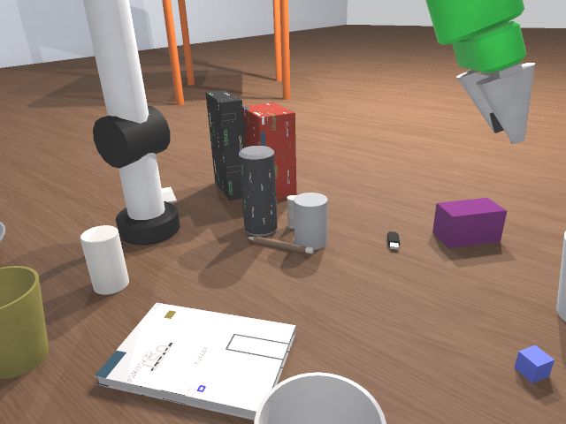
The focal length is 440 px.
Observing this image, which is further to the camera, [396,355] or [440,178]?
[440,178]

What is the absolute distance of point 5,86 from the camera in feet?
6.672

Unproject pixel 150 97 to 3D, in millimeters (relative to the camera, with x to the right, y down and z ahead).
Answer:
(-506, -439, 1697)

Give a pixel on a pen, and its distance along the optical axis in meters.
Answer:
(282, 245), 0.658 meters

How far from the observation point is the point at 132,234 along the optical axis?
673mm

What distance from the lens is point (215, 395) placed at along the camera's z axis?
16.02 inches

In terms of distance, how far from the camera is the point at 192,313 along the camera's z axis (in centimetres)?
51.4

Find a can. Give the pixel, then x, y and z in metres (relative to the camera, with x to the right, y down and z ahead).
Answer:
[258, 190], at (-0.036, -0.032, 0.658)

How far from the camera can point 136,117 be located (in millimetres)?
620

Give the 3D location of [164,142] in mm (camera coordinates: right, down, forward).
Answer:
(-177, -104, 664)

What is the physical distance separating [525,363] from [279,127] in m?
0.502

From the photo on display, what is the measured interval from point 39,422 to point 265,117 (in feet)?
1.717

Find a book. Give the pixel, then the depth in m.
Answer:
(201, 359), 0.448 m

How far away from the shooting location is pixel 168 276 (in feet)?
1.987

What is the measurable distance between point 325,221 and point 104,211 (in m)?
0.411

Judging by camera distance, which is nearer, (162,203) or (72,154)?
(162,203)

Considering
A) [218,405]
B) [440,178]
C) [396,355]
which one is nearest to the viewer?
[218,405]

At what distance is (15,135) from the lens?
1270 millimetres

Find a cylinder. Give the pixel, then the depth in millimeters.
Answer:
[310, 220], 633 millimeters

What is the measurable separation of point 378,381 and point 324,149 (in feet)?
2.340

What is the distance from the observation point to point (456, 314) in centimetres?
51.7
